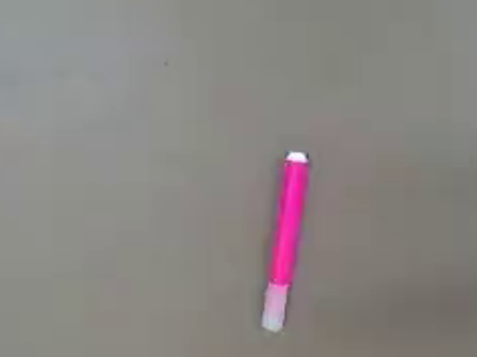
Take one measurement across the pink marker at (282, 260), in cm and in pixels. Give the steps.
Actual size ≈ 13.1 cm
Edge pixels: (272, 331), (298, 153)
Size in pixels = √((298 - 272)² + (331 - 153)²) = 180 px
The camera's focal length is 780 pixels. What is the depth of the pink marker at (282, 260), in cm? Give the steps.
Depth = focal length × actual size / size in pixels = 780 × 13.1 / 180 = 56.8 cm
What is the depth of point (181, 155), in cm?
56.2
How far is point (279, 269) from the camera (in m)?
0.566
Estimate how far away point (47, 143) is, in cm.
55.9
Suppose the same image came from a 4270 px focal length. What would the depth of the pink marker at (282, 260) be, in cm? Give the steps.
Depth = focal length × actual size / size in pixels = 4270 × 13.1 / 180 = 310.8 cm
